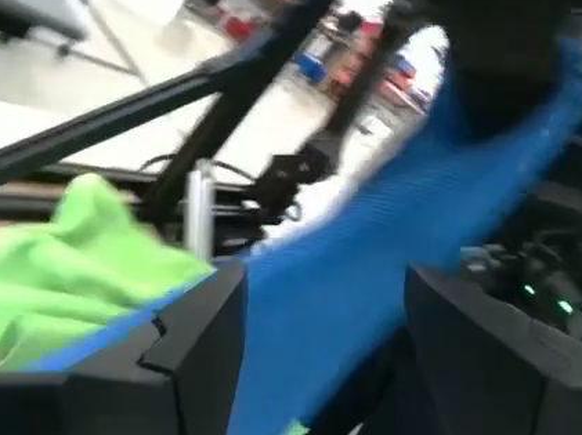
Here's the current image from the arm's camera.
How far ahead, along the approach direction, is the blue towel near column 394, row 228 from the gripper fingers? ~4.8 centimetres
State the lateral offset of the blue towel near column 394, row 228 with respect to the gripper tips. 2.7 centimetres to the right
